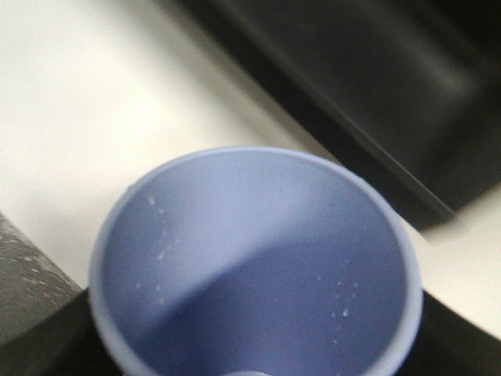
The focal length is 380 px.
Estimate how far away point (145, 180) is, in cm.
11.3
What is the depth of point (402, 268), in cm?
9.9
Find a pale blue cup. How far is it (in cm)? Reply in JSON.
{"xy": [258, 265], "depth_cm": 14.7}
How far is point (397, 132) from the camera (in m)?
0.24
